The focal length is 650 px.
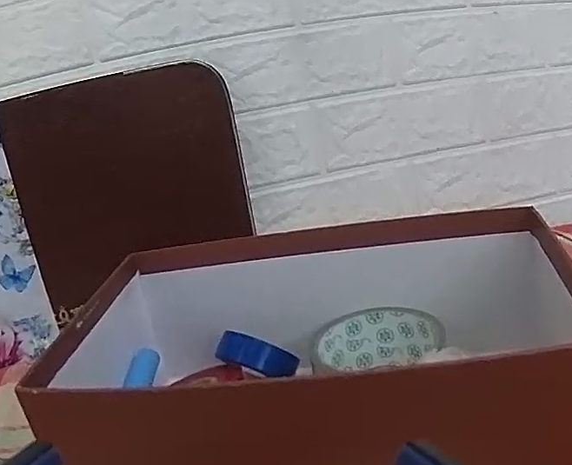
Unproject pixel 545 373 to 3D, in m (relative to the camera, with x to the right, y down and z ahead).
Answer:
(0.105, 0.054, 0.243)

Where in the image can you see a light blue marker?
[143,368]

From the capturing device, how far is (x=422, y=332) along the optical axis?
0.40 meters

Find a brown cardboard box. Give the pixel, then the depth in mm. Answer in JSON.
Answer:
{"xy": [326, 451], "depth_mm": 267}

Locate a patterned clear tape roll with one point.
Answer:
(378, 342)

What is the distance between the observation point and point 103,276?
0.57 metres

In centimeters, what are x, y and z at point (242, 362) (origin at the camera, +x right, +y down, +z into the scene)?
(-2.7, 8.3, 40.6)

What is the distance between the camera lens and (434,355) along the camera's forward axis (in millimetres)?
321

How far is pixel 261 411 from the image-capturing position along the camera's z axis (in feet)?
0.86

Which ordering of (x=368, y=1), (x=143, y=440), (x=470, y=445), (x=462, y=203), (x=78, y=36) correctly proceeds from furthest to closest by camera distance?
(x=462, y=203) → (x=368, y=1) → (x=78, y=36) → (x=143, y=440) → (x=470, y=445)

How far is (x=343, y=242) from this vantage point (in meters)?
0.42

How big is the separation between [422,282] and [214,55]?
29.6 cm

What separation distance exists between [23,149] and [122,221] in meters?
0.11

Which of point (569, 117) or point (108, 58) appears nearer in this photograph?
point (108, 58)

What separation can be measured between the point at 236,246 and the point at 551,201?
17.34 inches

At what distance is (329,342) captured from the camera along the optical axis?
0.40 m

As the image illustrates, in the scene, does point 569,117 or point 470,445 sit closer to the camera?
point 470,445

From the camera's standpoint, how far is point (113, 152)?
557 millimetres

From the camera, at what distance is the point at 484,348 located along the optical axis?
428 millimetres

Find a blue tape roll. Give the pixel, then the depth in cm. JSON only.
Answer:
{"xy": [256, 354], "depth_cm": 40.7}

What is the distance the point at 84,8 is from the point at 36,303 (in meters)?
0.28
